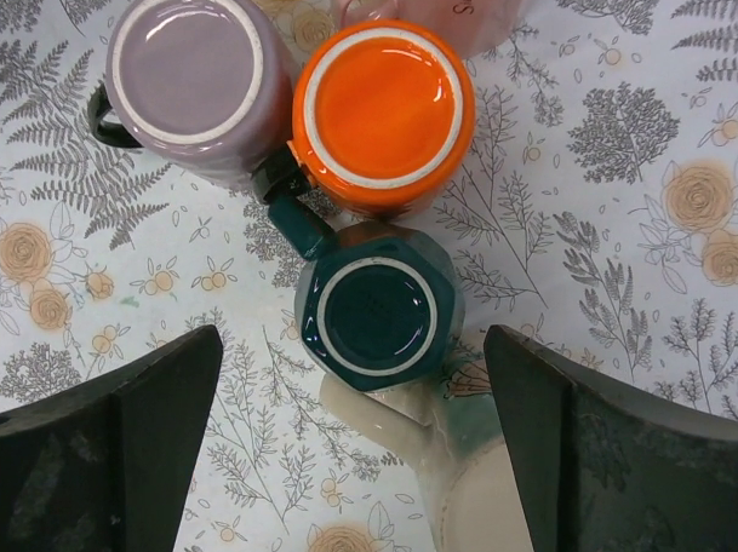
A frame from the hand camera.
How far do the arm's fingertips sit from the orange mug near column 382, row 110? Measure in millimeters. 112
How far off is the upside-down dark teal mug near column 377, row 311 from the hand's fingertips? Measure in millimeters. 38
